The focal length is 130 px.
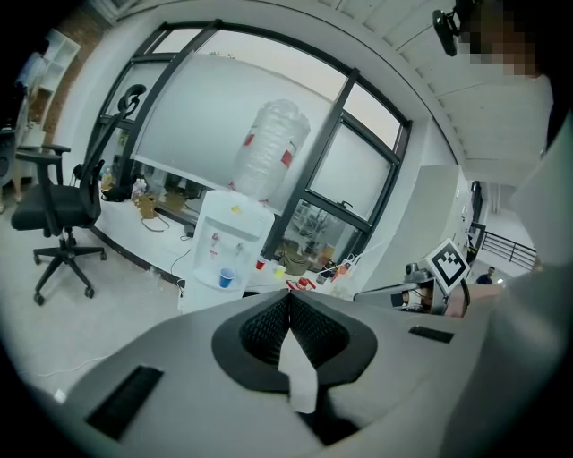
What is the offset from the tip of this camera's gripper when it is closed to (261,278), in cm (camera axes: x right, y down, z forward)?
(-20.6, 33.9, 88.2)

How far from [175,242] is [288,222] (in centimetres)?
89.2

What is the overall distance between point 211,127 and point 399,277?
6.676 feet

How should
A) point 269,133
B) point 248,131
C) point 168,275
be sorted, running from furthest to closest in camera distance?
point 248,131, point 168,275, point 269,133

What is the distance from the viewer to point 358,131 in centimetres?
108.3

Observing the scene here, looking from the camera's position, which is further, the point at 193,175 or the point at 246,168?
the point at 193,175

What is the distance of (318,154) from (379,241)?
3.446ft

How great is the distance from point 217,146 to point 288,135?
805 millimetres

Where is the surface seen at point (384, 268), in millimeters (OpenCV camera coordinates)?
(900, 383, 1073)

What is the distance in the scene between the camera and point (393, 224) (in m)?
1.14

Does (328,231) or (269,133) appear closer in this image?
(269,133)

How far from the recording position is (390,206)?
124.1cm

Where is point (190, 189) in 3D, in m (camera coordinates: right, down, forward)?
(-0.901, -0.358, 1.069)

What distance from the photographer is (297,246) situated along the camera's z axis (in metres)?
1.36

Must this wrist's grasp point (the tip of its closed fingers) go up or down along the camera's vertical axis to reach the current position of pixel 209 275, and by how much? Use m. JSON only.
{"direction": "down", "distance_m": 0.180}

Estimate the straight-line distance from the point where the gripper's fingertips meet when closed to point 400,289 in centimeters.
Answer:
17.5

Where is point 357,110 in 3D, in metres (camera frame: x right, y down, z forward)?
(0.735, -1.236, 1.058)

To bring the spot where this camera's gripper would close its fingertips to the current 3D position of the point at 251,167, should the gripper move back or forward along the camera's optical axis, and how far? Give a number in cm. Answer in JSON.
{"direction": "forward", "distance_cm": 42.7}

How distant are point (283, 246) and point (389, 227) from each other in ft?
3.56

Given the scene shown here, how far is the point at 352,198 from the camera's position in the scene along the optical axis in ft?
4.26

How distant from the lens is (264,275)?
3.303ft

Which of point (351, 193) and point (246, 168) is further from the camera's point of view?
point (351, 193)

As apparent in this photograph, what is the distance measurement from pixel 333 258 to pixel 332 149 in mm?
1180

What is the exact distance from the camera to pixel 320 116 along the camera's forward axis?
39.82 inches

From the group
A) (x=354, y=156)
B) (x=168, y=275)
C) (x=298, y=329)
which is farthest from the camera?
(x=354, y=156)

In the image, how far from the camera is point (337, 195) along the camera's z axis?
4.135 feet

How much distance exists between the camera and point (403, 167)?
1.18 meters
